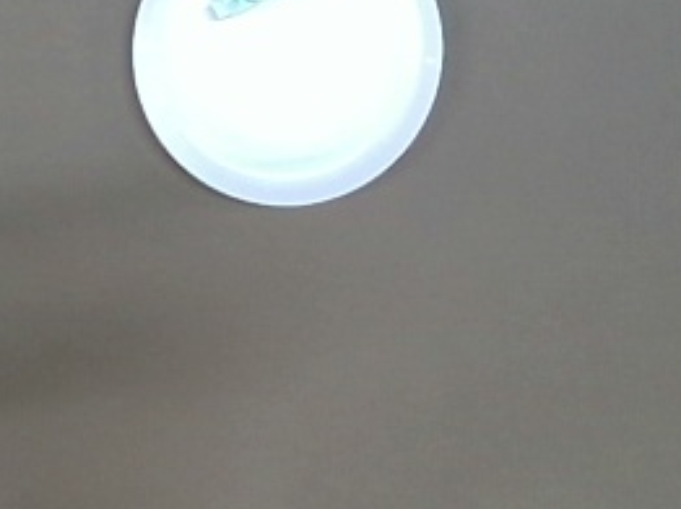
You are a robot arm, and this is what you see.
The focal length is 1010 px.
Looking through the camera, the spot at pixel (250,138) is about 61.7 centimeters away.
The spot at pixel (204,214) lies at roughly 62.6 centimeters from the camera.
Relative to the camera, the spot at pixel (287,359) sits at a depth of 65.5 centimeters.
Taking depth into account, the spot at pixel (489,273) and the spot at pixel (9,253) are 30.5 centimeters apart.
